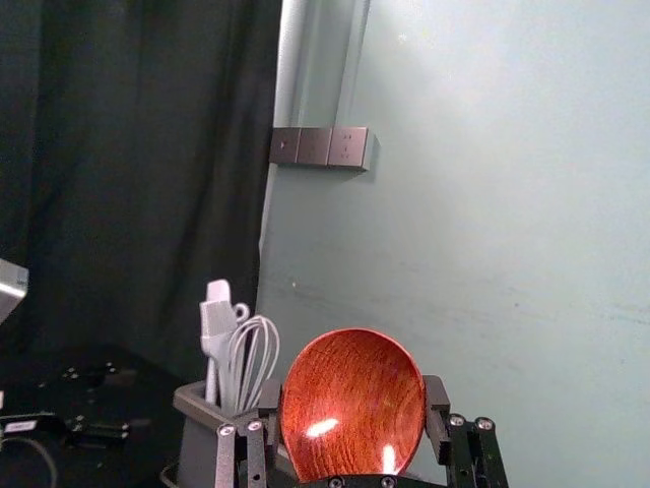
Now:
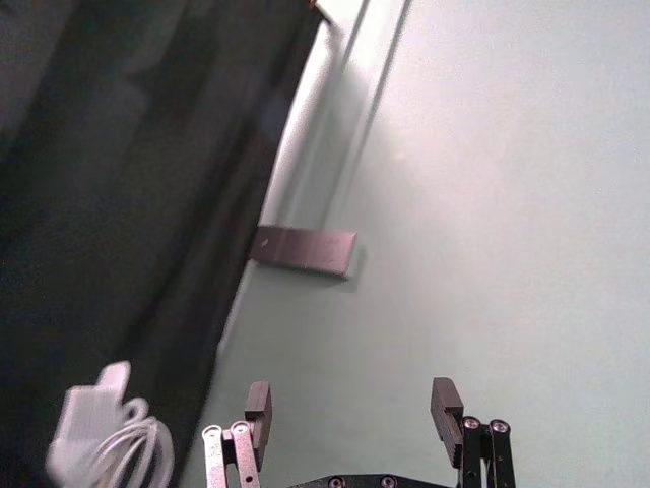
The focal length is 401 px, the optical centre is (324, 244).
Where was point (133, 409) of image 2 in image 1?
[240, 310]
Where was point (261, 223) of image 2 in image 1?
[275, 125]
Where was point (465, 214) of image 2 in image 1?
[471, 94]
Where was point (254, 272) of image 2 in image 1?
[277, 174]
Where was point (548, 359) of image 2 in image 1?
[547, 221]
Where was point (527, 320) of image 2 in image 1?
[529, 190]
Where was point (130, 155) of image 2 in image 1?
[142, 81]
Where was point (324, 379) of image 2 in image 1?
[355, 260]
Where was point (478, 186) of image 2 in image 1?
[483, 64]
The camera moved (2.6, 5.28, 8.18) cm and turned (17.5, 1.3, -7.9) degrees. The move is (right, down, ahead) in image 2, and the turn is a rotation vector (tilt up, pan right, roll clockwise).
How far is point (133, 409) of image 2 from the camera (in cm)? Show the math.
Same point in image 1: (240, 310)
Lens distortion: small
With the camera's turn undone = (240, 310) rotated by (-17.5, -1.3, 7.9) degrees = (203, 432)
Parallax in x = 203 - 133 = 70 px
Pixels from centre = 203 - 324 = -121 px
Depth = (focal length × move right - pixels from centre × move ahead) / parallax = (401 × 2.6 - (-121) × 8.18) / 70 = (1042.6 - (-989.78)) / 70 = 2032.38 / 70 = 29.0 cm
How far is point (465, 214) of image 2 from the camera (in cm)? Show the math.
Same point in image 1: (471, 94)
Lens distortion: small
With the camera's turn undone = (471, 94) rotated by (-17.5, -1.3, 7.9) degrees = (463, 242)
Parallax in y = 242 - 214 = 28 px
Pixels from centre = 242 - 244 = -2 px
Depth = (focal length × move down - pixels from centre × move ahead) / parallax = (401 × 5.28 - (-2) × 8.18) / 28 = (2117.28 - (-16.36)) / 28 = 2133.64 / 28 = 76.2 cm
